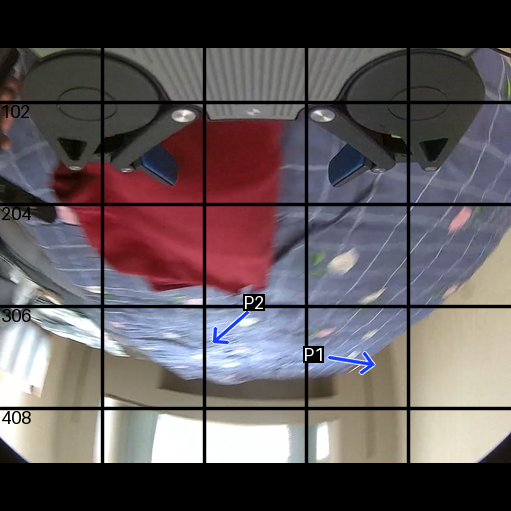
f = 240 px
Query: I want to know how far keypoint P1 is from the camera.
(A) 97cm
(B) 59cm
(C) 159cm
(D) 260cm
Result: (C)
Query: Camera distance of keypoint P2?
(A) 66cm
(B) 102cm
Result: (A)
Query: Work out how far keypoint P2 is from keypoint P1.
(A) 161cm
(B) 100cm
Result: (A)
